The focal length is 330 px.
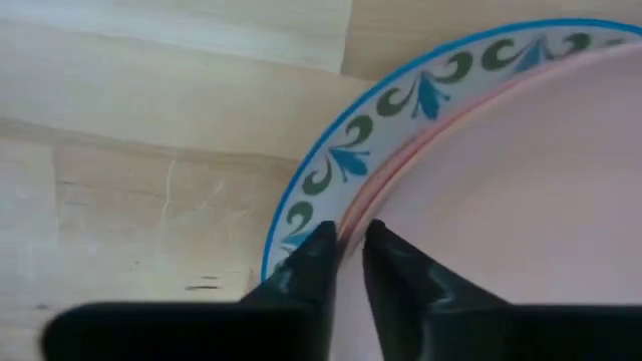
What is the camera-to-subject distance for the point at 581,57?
0.354 feet

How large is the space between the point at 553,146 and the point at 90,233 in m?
0.197

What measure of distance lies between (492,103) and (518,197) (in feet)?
0.149

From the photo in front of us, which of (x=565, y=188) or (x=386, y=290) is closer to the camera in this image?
(x=386, y=290)

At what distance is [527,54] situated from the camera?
10.8cm

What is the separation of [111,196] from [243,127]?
0.065 metres

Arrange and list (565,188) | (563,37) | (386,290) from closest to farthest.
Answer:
(386,290) < (563,37) < (565,188)

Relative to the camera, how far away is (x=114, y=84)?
0.124m

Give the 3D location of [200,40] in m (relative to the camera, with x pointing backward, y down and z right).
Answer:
(-0.120, -0.052, -0.045)

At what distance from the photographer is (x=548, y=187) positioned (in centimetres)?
13.3

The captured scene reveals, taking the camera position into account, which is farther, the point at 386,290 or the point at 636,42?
the point at 636,42

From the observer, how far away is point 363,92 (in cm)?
12.9

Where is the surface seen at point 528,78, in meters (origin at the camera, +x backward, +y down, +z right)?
(-0.109, -0.035, 0.071)

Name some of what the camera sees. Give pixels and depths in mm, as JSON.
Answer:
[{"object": "patterned plate", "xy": [345, 159], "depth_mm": 119}]

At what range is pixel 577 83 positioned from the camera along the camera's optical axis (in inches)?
4.44

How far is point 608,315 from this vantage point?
33mm

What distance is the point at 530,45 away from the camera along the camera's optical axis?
4.24 inches

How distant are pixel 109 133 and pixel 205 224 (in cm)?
5.3
